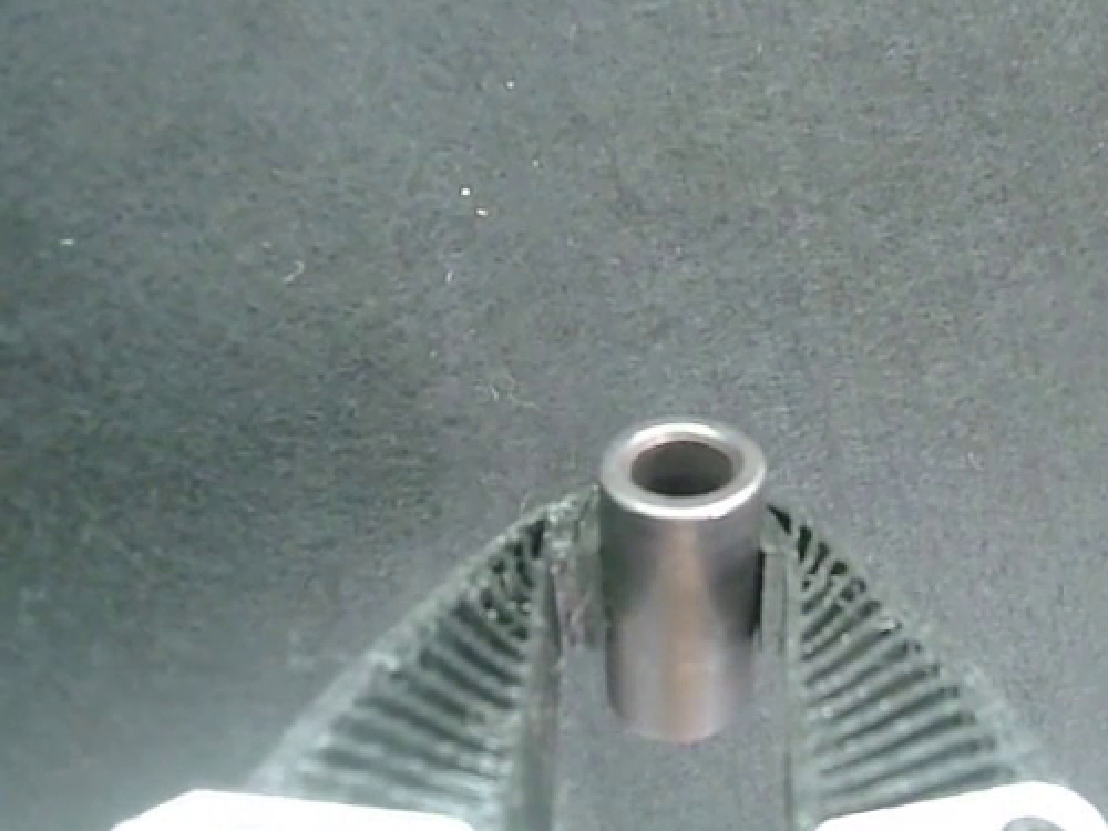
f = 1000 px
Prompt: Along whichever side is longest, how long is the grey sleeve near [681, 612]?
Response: around 0.040 meters

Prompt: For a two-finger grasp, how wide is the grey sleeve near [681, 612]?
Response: around 0.019 meters

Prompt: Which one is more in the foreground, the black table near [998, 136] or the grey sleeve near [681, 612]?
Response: the grey sleeve

